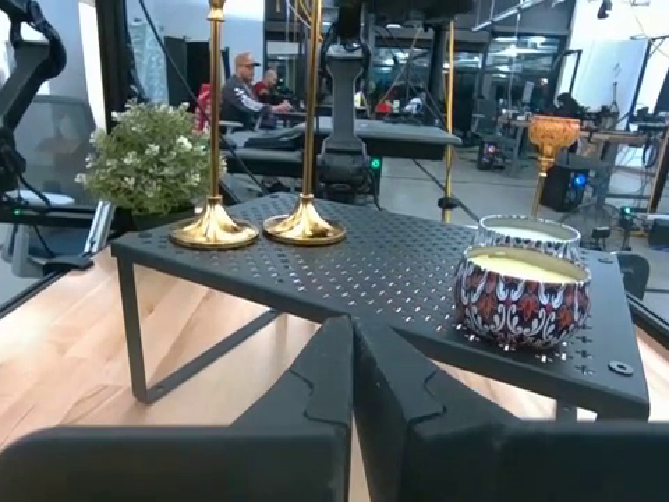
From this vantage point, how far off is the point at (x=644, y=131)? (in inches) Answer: Approximately 155.8 inches
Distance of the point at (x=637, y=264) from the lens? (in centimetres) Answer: Approximately 67.8 centimetres
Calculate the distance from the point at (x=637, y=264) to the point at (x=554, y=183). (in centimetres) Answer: Approximately 455.4 centimetres
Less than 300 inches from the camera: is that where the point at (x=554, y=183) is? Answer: Yes
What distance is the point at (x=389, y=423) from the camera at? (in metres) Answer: Approximately 0.076 metres
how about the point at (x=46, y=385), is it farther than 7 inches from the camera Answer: Yes
